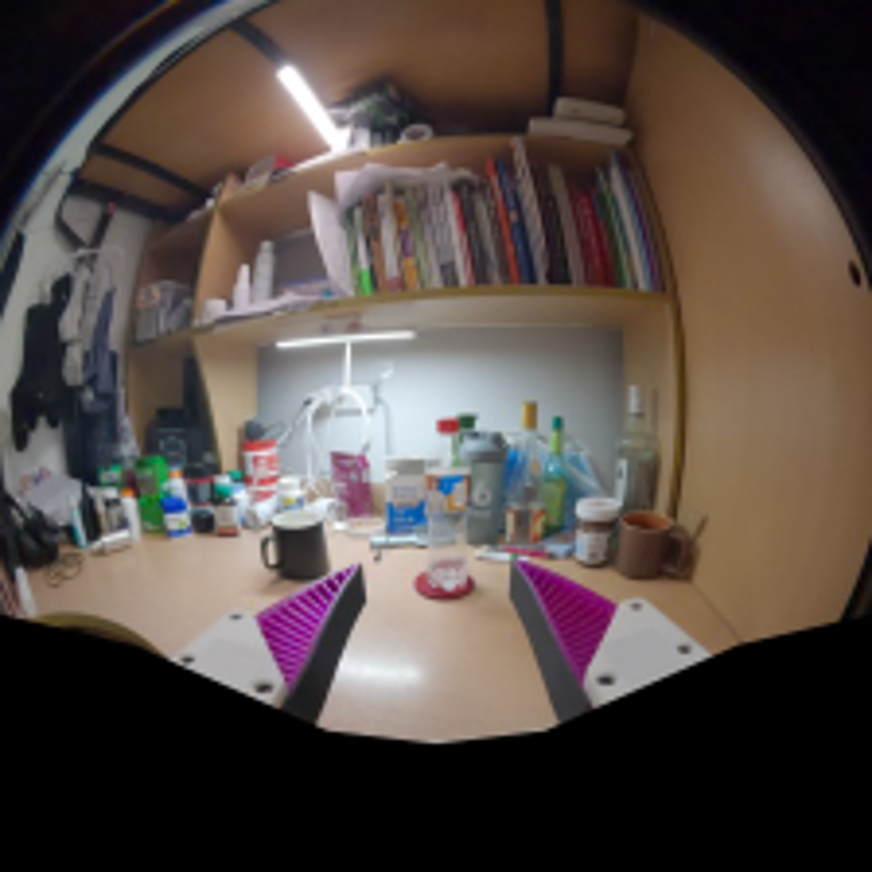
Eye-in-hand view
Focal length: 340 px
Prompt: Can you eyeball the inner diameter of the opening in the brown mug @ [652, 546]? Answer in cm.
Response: 9 centimeters

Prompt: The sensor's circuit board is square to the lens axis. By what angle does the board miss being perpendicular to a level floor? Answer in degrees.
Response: 6°

